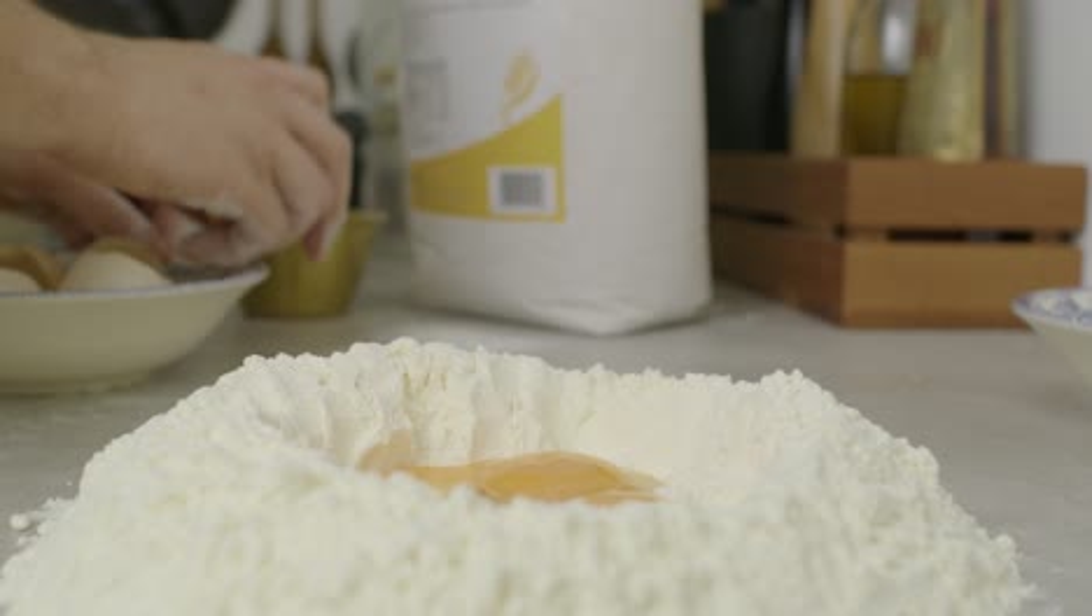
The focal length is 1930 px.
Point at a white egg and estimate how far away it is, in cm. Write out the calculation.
Pixel: (110, 274)
Edge pixels: (66, 274), (169, 281)
Size in pixels = √((169 − 66)² + (281 − 274)²) = 103 px
Actual size ≈ 5.0 cm
Distance = focal length × actual size ÷ size in pixels = 1930 × 5.0 ÷ 103 = 93.7 cm
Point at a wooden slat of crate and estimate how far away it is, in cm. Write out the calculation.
Pixel: (901, 192)
Edge pixels: (710, 183), (1083, 201)
Size in pixels = √((1083 − 710)² + (201 − 183)²) = 373 px
Actual size ≈ 22.3 cm
Distance = focal length × actual size ÷ size in pixels = 1930 × 22.3 ÷ 373 = 115.4 cm
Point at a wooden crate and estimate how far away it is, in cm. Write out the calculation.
Pixel: (897, 234)
Edge pixels: (715, 229), (1079, 253)
Size in pixels = √((1079 − 715)² + (253 − 229)²) = 365 px
Actual size ≈ 21.8 cm
Distance = focal length × actual size ÷ size in pixels = 1930 × 21.8 ÷ 365 = 115.3 cm
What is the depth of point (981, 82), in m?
1.182
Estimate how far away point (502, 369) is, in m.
0.744
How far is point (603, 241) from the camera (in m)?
1.108
